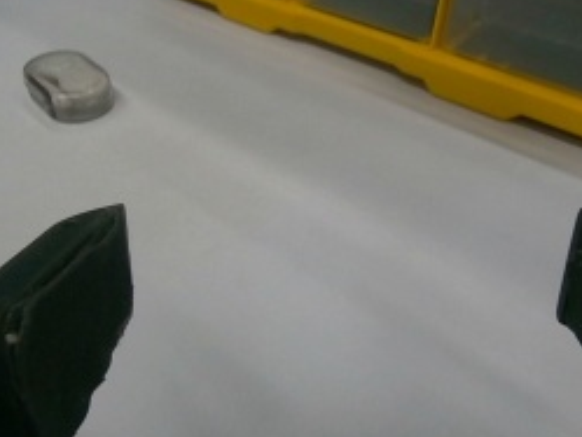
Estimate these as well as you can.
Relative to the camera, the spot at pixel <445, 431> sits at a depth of 17.3 cm.
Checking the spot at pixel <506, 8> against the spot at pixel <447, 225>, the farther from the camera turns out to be the spot at pixel <506, 8>.
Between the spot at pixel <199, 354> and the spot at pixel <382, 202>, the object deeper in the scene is the spot at pixel <382, 202>.
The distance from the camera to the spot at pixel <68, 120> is 30.0 cm.
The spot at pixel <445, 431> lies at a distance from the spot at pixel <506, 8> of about 23.2 cm.
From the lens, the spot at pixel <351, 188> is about 26.3 cm away.
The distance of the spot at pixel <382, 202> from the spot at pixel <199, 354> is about 11.7 cm.
